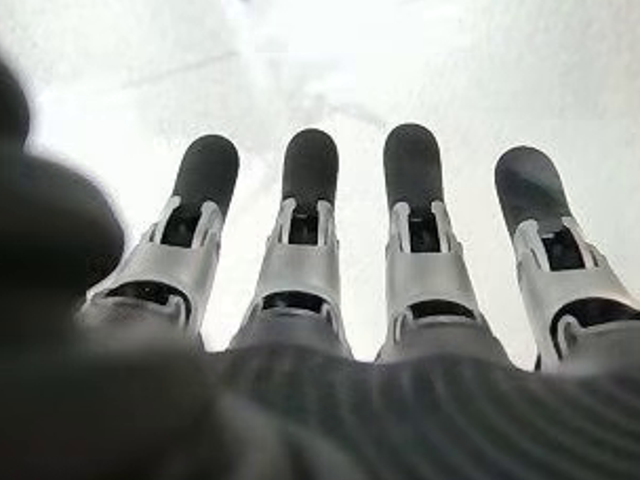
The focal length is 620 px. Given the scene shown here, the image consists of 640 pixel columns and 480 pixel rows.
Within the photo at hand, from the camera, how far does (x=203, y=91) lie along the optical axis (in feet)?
1.73

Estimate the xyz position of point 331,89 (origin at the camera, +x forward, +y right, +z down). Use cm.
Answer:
(53.0, 1.0, -13.1)

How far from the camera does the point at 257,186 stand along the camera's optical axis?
572 millimetres

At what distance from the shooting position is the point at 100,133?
1.752ft

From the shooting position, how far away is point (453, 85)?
0.53 m

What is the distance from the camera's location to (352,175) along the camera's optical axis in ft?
1.87

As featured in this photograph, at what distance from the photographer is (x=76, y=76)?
51.3 centimetres

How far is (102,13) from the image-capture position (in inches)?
19.37

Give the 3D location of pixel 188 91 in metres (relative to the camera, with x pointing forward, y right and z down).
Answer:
(0.525, -0.114, -0.128)

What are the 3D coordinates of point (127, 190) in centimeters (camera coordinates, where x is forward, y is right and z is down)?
(55.9, -17.4, -4.5)

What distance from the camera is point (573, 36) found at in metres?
0.51

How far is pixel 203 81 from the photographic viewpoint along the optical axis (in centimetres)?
52.2
